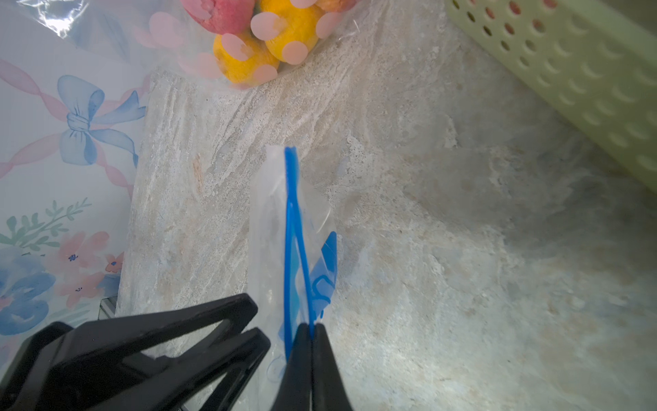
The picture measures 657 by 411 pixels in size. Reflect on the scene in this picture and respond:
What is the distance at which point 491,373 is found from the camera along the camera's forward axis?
0.157 metres

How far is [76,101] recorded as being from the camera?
15.99 inches

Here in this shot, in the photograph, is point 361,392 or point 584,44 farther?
point 361,392

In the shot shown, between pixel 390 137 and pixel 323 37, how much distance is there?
10.9 cm

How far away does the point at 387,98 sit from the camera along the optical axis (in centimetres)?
20.1

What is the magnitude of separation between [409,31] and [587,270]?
0.657 ft

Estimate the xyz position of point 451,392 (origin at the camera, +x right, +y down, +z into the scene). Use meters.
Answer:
(0.101, 0.127, 0.167)

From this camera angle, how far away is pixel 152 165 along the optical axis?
0.405 meters

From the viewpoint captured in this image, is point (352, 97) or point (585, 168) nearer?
point (585, 168)

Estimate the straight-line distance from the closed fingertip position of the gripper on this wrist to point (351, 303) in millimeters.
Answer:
123

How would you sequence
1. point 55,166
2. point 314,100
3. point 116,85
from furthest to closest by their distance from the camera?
point 116,85 → point 55,166 → point 314,100

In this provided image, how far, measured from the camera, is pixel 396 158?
7.70 inches

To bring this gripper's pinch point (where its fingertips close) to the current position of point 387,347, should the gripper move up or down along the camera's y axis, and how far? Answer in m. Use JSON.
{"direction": "down", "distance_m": 0.059}

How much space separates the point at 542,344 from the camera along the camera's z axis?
0.145 metres

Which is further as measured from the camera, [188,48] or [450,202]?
[188,48]

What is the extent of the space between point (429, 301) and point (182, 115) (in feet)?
1.320

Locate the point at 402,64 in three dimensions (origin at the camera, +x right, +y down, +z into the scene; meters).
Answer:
(0.076, -0.113, 0.197)

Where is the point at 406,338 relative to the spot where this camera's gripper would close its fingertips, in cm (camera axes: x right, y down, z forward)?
(7.4, 4.9, 8.9)

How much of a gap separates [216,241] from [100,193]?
33.5 cm

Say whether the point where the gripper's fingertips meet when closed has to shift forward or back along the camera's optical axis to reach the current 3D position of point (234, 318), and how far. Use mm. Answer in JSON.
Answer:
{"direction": "forward", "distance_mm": 30}

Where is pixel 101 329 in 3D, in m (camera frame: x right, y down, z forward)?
(-0.096, 0.052, 0.104)

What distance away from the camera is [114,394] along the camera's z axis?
0.357 ft

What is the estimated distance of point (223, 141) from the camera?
31.0 centimetres

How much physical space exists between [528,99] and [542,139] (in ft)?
0.088

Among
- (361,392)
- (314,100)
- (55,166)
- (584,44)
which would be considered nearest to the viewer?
(584,44)

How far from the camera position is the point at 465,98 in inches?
6.79

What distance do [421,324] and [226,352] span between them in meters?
0.149
